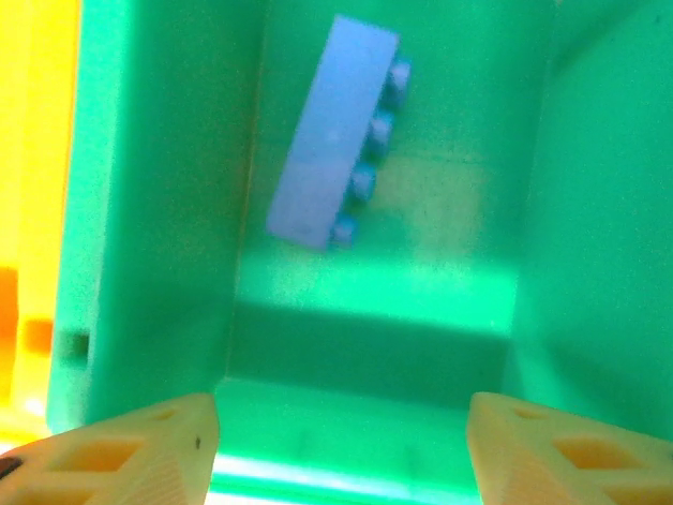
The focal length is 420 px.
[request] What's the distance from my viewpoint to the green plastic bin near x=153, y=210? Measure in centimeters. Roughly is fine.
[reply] About 9 cm from the camera.
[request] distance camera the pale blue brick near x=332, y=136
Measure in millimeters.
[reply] Approximately 119 mm.
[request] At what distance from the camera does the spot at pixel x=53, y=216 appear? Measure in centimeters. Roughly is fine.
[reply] 8 cm.
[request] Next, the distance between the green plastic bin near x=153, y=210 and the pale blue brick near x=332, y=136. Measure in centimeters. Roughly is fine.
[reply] Around 5 cm, point to point.
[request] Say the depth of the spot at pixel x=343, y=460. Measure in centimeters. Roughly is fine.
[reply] Its depth is about 11 cm.
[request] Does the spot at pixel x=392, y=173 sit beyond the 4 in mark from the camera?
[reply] Yep
